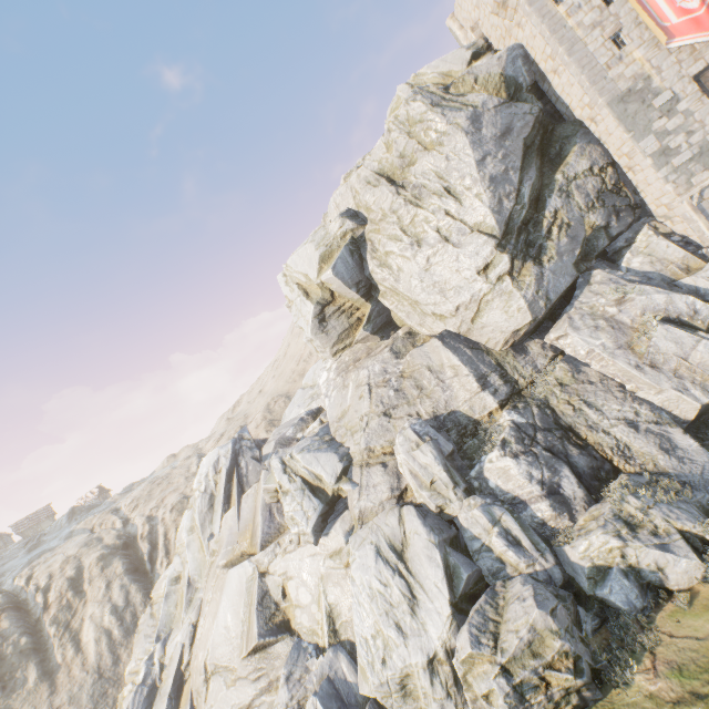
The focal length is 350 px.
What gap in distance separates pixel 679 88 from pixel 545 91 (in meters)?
5.88

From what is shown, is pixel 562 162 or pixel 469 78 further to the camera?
pixel 469 78

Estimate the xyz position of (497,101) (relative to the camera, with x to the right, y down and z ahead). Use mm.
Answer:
(7253, -12797, 17922)

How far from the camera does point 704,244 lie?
52.5 ft

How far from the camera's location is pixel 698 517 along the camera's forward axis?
10.9 metres

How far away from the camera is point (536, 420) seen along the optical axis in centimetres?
1536

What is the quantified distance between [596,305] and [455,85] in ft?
47.1

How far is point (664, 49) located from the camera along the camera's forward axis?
15.3m

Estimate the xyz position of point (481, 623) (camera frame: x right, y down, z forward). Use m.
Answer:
(3.79, 8.02, 10.59)

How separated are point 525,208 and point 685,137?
6825mm

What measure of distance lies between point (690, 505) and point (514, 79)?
20504mm

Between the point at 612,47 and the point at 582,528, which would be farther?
the point at 612,47

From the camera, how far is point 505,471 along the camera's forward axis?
14391mm

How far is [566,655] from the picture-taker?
30.4 ft

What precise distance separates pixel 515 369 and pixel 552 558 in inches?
324

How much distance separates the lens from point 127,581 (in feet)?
86.8

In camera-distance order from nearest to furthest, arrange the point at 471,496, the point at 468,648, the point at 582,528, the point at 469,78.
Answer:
1. the point at 468,648
2. the point at 582,528
3. the point at 471,496
4. the point at 469,78

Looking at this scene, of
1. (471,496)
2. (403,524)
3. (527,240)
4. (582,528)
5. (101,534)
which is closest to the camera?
(582,528)

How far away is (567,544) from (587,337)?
8840 mm

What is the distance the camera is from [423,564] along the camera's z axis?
13211 mm

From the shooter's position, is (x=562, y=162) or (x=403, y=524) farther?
(x=562, y=162)

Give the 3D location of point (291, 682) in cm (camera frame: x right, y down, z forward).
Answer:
(-249, 1308, 1412)

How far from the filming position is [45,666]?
73.7ft
